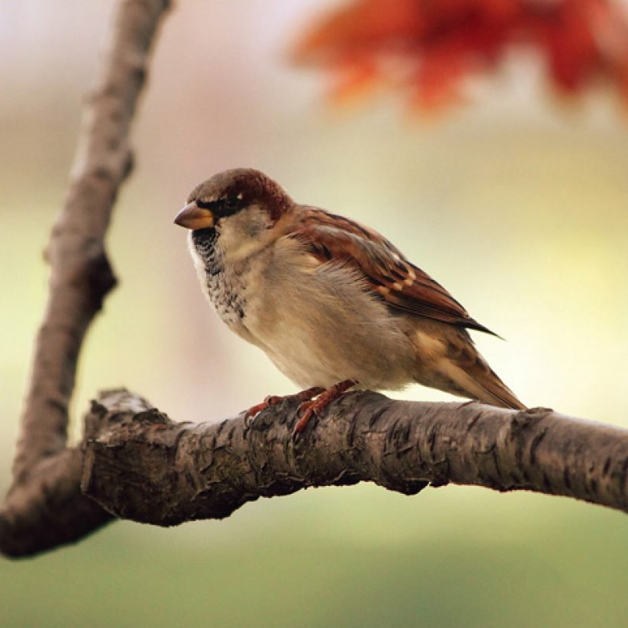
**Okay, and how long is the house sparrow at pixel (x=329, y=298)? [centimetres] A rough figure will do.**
14 cm

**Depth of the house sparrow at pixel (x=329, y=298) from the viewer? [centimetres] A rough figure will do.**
60 cm

